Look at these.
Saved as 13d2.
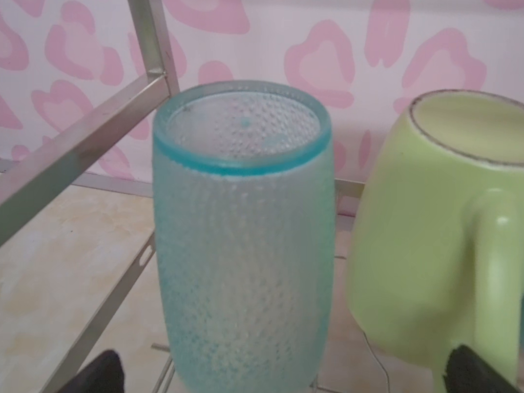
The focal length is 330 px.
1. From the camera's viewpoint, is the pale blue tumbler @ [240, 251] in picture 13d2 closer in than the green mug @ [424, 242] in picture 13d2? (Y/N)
Y
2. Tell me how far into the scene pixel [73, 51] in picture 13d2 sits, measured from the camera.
30.5 cm
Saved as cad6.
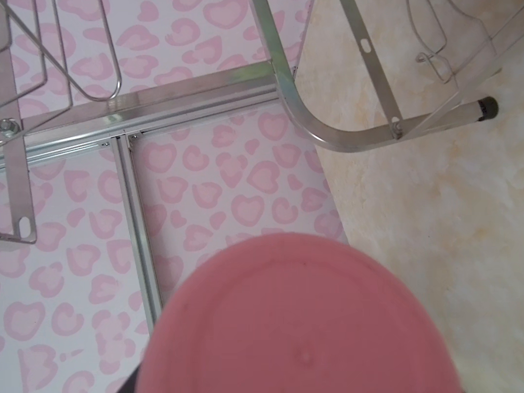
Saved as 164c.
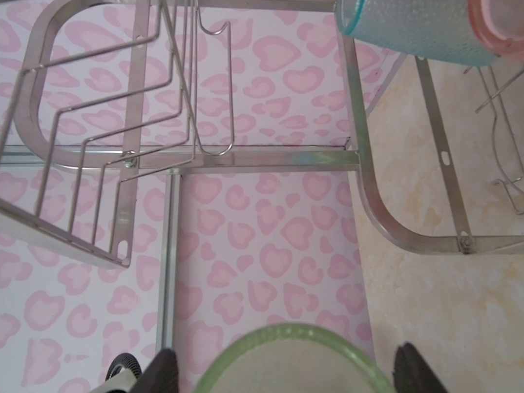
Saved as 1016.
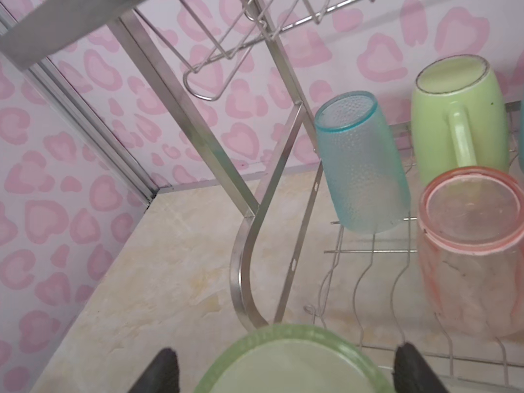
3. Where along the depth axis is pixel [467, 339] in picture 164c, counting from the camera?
35.3 cm
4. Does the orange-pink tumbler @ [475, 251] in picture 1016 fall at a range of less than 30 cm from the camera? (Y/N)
Y
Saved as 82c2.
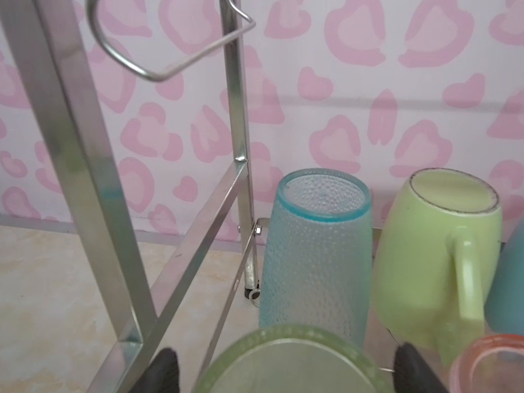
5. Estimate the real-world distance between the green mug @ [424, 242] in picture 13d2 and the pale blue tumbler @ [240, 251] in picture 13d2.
7.1 cm
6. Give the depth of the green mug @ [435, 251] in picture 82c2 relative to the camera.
20.0 cm
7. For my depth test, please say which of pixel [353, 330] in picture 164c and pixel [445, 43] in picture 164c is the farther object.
Pixel [353, 330] in picture 164c
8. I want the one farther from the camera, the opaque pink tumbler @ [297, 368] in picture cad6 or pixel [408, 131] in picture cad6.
Pixel [408, 131] in picture cad6
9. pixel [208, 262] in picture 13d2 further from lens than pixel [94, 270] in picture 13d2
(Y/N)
N
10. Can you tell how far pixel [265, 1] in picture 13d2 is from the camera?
23.6 cm
